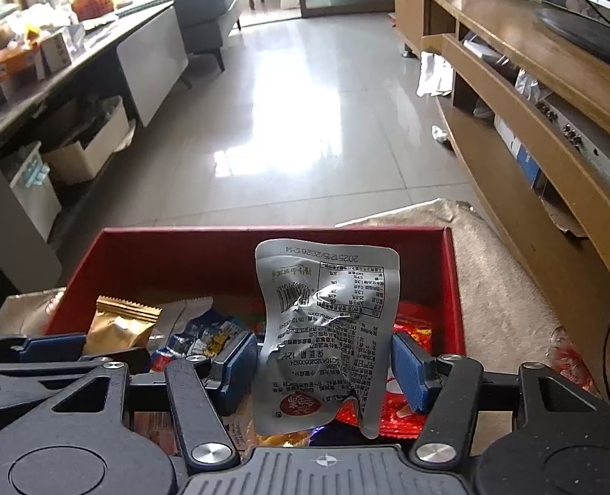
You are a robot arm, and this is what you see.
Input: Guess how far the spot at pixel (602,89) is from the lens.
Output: Roughly 29.2 centimetres from the viewpoint.
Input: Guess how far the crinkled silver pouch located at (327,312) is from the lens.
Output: Roughly 13.5 centimetres from the viewpoint.
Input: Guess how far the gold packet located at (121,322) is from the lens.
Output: Roughly 19.6 centimetres from the viewpoint.
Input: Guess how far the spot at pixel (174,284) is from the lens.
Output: Roughly 30.5 centimetres from the viewpoint.
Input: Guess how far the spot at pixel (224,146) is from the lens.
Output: Roughly 102.8 centimetres from the viewpoint.
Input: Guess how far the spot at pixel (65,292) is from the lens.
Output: Roughly 24.5 centimetres from the viewpoint.
